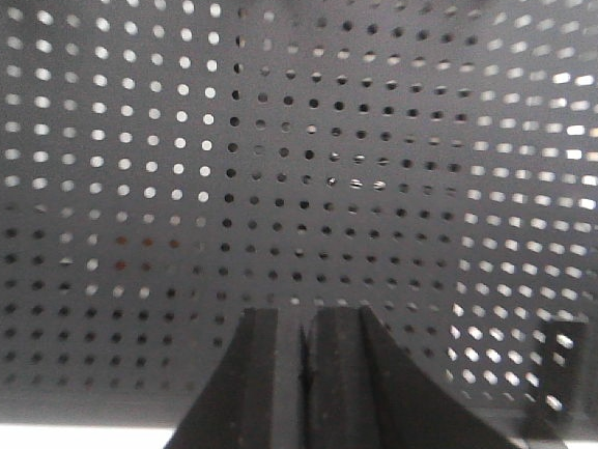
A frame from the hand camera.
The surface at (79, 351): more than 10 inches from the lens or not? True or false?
true
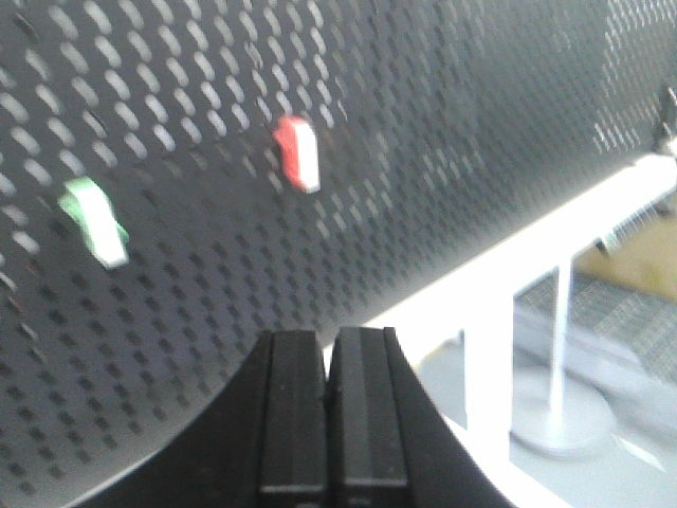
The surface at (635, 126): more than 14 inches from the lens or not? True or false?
true
